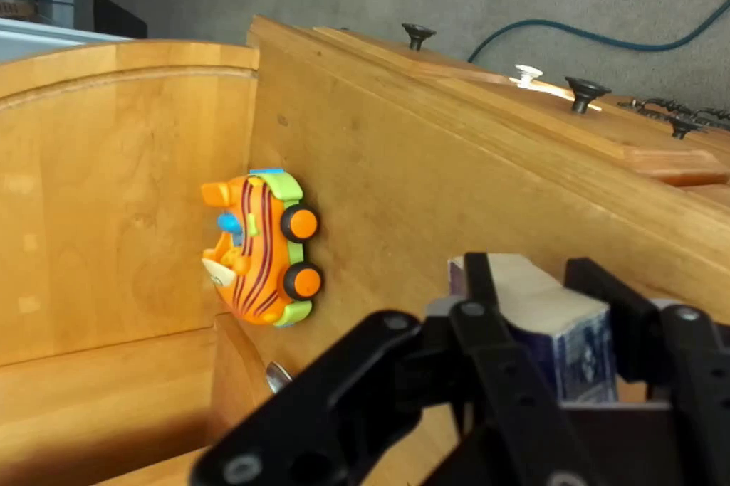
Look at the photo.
What's the range from the camera to the wooden side panel (cm)? Answer: about 43.1 cm
gripper aperture needed for the orange toy car (cm)? Answer: about 8.2 cm
What's the physical length of the orange toy car (cm)? Answer: about 11.6 cm
